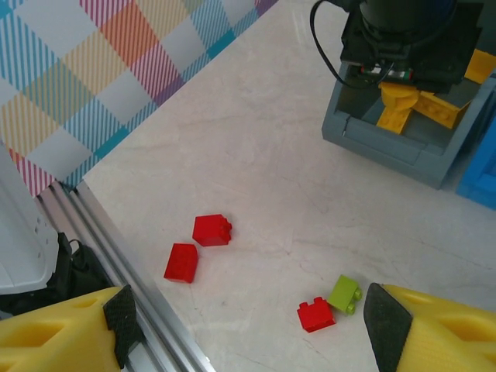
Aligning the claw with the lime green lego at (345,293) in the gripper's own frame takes 0.10 metres right and 0.15 metres down.
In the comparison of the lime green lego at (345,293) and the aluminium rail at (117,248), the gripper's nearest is the lime green lego.
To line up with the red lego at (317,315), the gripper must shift right.
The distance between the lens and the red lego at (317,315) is 0.30 metres.
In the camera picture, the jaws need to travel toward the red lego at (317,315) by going down.
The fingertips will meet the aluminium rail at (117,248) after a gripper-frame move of 0.20 metres left, 0.22 metres down and 0.31 metres forward.
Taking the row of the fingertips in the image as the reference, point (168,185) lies above it.
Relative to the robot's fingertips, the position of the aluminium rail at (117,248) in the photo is higher.
